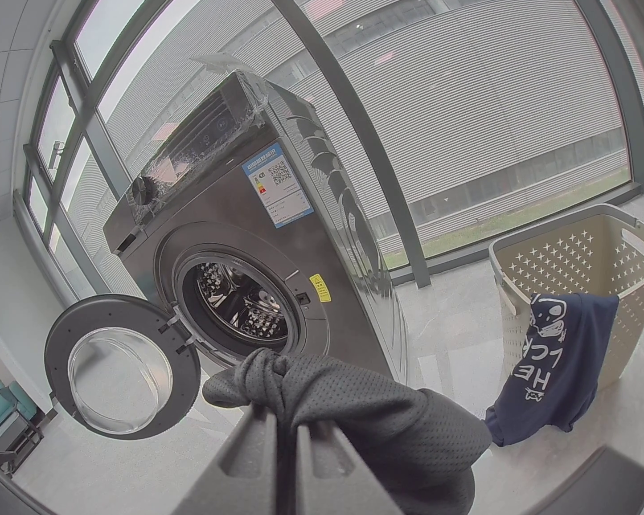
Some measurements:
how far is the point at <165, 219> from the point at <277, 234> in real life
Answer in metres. 0.247 metres
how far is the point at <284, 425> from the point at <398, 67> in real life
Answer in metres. 1.173 metres
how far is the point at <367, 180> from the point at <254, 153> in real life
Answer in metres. 0.798 metres
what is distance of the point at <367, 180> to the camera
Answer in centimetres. 101.8 centimetres
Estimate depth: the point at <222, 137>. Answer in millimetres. 292 millimetres
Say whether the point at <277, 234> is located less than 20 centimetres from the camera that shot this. no
